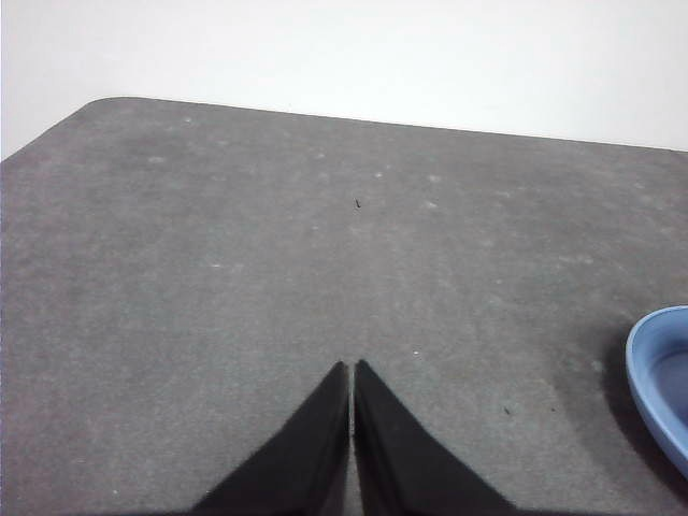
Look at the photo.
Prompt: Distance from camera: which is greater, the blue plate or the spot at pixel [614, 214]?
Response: spot at pixel [614, 214]

